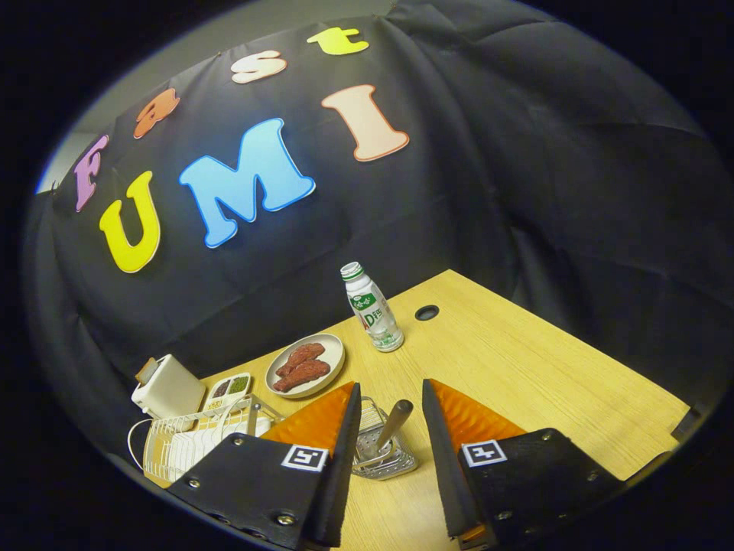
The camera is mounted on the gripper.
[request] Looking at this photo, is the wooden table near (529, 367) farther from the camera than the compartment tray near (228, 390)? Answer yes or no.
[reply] no
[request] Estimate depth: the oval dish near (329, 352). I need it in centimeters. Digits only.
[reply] 52.6
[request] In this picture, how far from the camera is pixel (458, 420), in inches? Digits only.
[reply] 3.5
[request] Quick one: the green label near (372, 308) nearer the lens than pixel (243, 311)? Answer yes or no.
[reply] yes
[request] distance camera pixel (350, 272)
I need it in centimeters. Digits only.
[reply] 39.6
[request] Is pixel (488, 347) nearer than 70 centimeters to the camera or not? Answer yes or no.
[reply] yes
